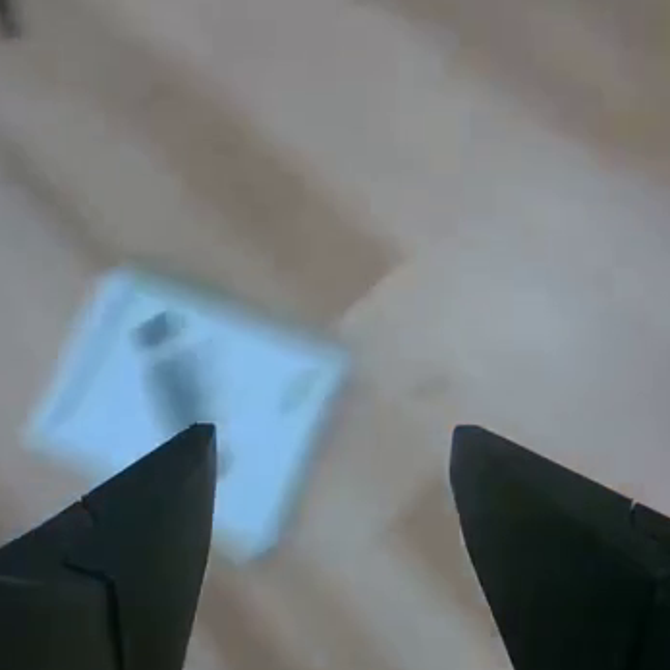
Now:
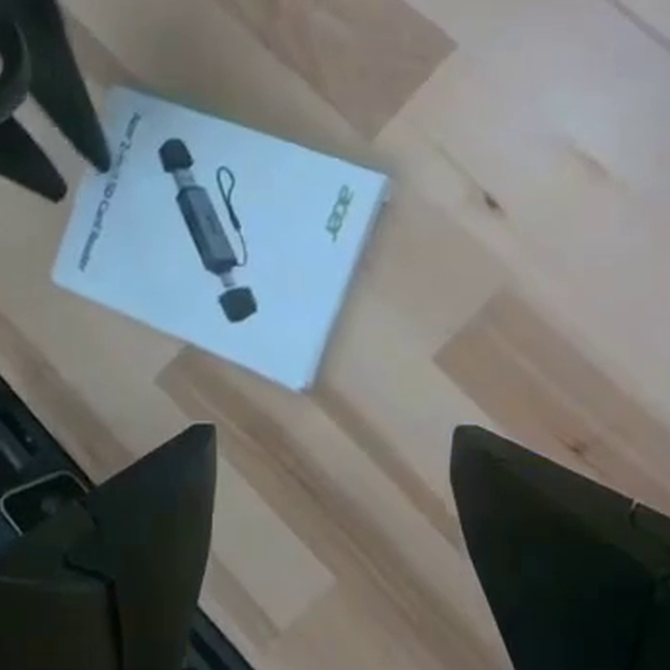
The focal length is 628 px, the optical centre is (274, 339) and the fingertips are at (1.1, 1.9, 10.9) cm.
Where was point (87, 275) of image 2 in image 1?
[63, 429]
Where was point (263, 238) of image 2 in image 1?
[231, 407]
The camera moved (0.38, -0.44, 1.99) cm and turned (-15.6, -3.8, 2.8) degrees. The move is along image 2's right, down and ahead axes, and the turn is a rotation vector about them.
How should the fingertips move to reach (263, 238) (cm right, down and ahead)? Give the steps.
In image 1: (231, 407)
Lens distortion: small
Corrected for the turn = (231, 407) rotated by (15.6, 3.8, -2.8) degrees = (272, 236)
Disparity in x = 272 - 263 = 9 px, too small to triangulate
Estimated depth ≈ 23.9 cm
Right of the camera = (x - centre x) · depth / focal length = (263 - 274) · 23.9 / 628 = -0.4 cm
Down from the camera = (y - centre y) · depth / focal length = (238 - 339) · 23.9 / 628 = -3.8 cm
Offset = (right, down, depth) - fingertips = (-0.4, -3.8, 23.9) - (1.1, 1.9, 10.9) = (-1.5, -5.7, 13.0) cm
Would closing now pinch that exact spot? no
